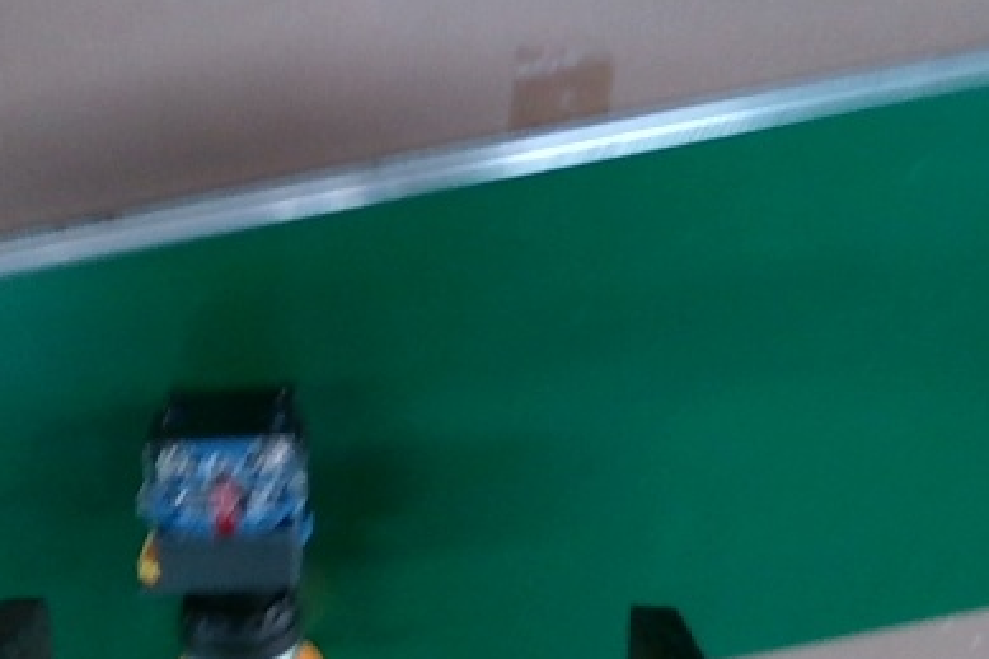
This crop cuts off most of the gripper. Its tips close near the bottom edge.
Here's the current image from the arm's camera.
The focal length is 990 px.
Determine how far the end effector tips are from the yellow-capped push-button switch at (227, 550).
A. 104 mm B. 40 mm C. 65 mm
C.
